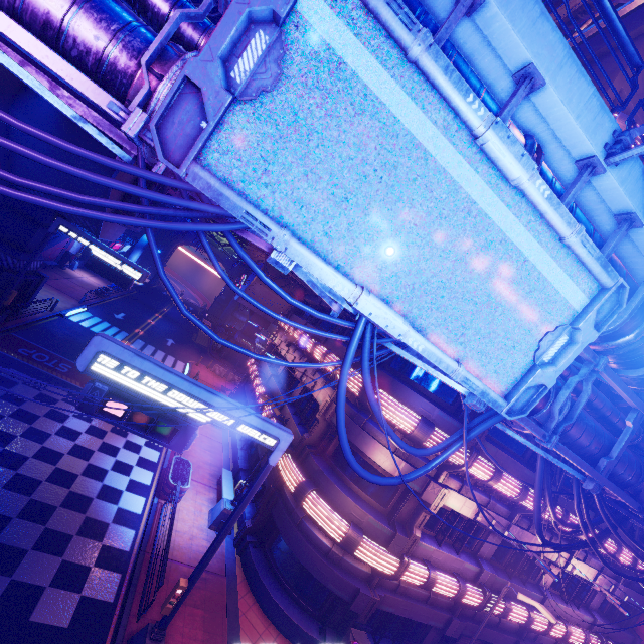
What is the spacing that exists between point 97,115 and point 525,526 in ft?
67.6

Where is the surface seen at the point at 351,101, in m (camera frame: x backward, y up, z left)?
(-3.98, 2.73, -0.37)

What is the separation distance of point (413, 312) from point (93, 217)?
4942mm

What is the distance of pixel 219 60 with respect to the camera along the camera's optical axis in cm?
348

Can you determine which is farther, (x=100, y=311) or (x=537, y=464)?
(x=100, y=311)

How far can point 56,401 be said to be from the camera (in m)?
16.1

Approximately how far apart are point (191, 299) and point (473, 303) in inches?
3095

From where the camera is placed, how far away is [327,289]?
287 inches

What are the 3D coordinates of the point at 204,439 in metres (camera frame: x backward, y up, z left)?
(-21.06, -7.67, 7.67)

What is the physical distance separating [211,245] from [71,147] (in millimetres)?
66330

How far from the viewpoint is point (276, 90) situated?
3.79m

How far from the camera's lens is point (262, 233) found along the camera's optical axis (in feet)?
13.5

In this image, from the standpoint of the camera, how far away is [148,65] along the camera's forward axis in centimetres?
417

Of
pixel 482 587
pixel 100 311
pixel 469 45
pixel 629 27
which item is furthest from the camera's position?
pixel 100 311

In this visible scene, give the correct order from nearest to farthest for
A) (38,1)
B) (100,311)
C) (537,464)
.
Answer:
(38,1) < (537,464) < (100,311)

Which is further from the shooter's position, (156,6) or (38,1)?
(156,6)

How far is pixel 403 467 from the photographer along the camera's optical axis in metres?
12.0

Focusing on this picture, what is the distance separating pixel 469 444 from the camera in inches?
470

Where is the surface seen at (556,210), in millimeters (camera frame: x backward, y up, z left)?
(-4855, 1677, -3543)

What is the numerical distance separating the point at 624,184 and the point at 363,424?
10.5 meters

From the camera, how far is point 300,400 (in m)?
19.1

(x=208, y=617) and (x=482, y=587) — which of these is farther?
(x=482, y=587)

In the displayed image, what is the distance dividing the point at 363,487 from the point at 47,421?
14323 mm
